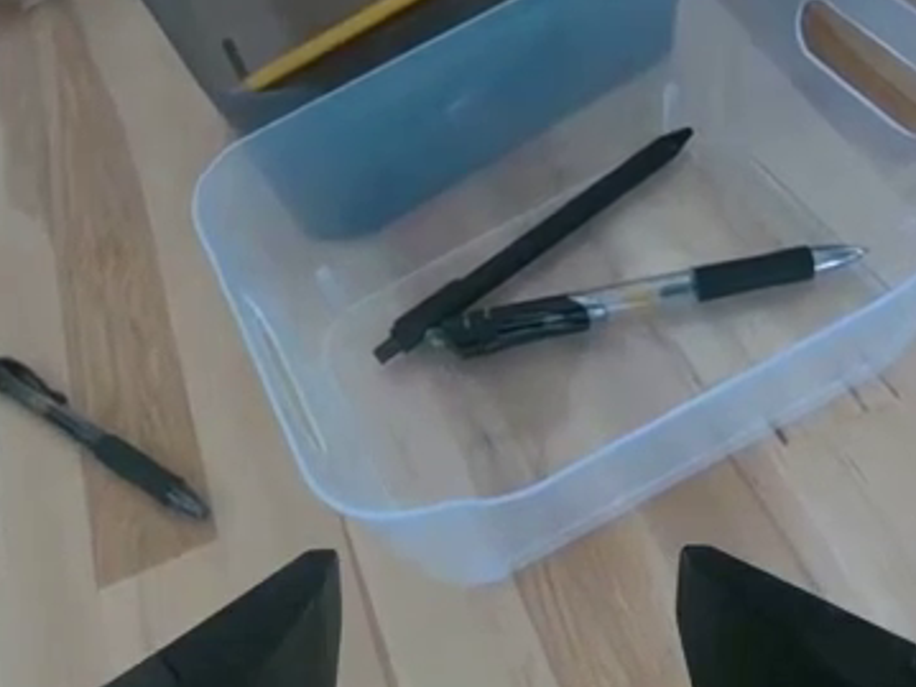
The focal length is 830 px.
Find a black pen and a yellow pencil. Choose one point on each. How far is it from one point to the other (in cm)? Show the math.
Black pen: at (468, 289), depth ≈ 29.4 cm
Yellow pencil: at (366, 19), depth ≈ 38.7 cm
Difference across the image ≈ 15.0 cm
Depth difference = 38.7 − 29.4 = 9.3 cm
Straight-line distance = √(difference across the image² + depth difference²) = √(15.0² + 9.3²) = 17.6 cm
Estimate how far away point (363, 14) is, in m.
0.390
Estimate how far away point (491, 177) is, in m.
0.330
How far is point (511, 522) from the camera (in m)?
0.216
